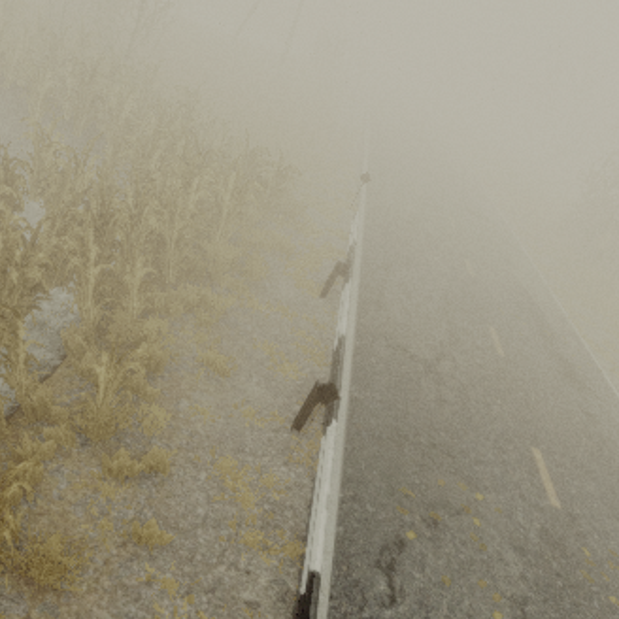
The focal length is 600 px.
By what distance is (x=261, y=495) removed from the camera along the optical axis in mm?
7104

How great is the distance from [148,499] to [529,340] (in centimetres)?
1219

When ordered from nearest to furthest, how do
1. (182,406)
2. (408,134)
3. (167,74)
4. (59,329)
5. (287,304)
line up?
(182,406) → (59,329) → (287,304) → (167,74) → (408,134)

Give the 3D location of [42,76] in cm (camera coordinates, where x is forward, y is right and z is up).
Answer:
(1463, -643, 549)

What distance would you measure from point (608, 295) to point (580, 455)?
15.6 meters

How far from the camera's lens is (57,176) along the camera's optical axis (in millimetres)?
9902

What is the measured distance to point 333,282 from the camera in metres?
13.0

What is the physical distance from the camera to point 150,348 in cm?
815

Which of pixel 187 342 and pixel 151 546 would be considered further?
pixel 187 342

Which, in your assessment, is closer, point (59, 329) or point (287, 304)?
point (59, 329)

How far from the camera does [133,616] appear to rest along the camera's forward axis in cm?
506

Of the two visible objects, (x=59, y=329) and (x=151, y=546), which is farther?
(x=59, y=329)

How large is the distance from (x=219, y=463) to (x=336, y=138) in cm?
2515

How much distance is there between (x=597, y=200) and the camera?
31825 mm

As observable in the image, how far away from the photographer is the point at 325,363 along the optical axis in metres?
10.5

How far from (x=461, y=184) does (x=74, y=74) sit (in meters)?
22.4

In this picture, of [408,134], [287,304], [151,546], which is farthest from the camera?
[408,134]

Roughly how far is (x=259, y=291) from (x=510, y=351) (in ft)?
20.8

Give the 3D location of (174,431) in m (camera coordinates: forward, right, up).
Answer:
(7.46, -1.74, -1.57)

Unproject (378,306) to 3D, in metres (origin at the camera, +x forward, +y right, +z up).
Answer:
(13.67, 1.46, -0.01)
